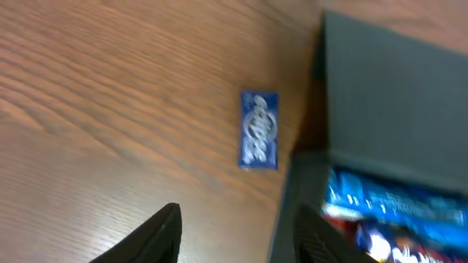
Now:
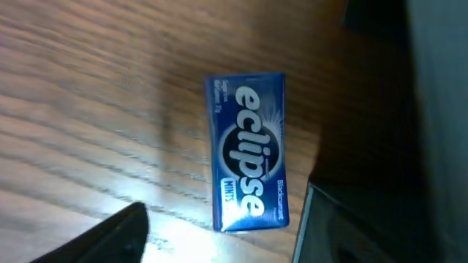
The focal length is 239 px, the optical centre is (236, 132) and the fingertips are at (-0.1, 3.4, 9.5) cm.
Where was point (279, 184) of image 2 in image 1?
[274, 144]
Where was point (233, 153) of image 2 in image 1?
[252, 126]
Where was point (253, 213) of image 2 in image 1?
[260, 159]
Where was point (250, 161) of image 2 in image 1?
[260, 131]
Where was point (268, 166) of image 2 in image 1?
[269, 135]
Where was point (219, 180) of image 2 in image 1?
[243, 137]
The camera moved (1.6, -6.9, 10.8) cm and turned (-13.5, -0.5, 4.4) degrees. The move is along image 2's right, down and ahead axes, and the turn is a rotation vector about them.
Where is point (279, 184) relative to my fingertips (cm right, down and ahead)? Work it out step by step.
In image 1: (274, 144)
Lens distortion: small
Without the rotation = (274, 144) rotated by (13.5, 0.5, -4.4) degrees = (275, 84)
Shift in y = 84 - 184 = -100 px
Pixels from centre = 84 - 132 = -48 px
Depth = (focal length · move down - pixels from centre · move ahead) / shift = (239 · (-6.9) - (-48) · 10.8) / (-100) = (-1649.1 - (-518.4)) / (-100) = -1130.7 / (-100) = 11.3 cm
Right of the camera = (x - centre x) · depth / focal length = (279 - 236) · 11.3 / 239 = 2.0 cm
Down from the camera = (y - centre y) · depth / focal length = (184 - 132) · 11.3 / 239 = 2.5 cm
From the fingertips = (right, down, depth) - fingertips = (2.0, 2.5, 11.3) - (-0.1, 3.4, 9.5) = (2.1, -0.9, 1.8) cm
Would closing now pinch that exact spot? no
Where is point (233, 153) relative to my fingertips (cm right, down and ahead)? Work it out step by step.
In image 1: (252, 126)
Lens distortion: small
Without the rotation = (252, 126) rotated by (13.5, 0.5, -4.4) degrees = (252, 67)
Shift in y = 67 - 153 = -86 px
Pixels from centre = 67 - 132 = -65 px
Depth = (focal length · move down - pixels from centre · move ahead) / shift = (239 · (-6.9) - (-65) · 10.8) / (-86) = (-1649.1 - (-702)) / (-86) = -947.1 / (-86) = 11.0 cm
Right of the camera = (x - centre x) · depth / focal length = (233 - 236) · 11.0 / 239 = -0.1 cm
Down from the camera = (y - centre y) · depth / focal length = (153 - 132) · 11.0 / 239 = 1.0 cm
From the fingertips = (right, down, depth) - fingertips = (-0.1, 1.0, 11.0) - (-0.1, 3.4, 9.5) = (0.0, -2.4, 1.5) cm
Would closing now pinch that exact spot? no
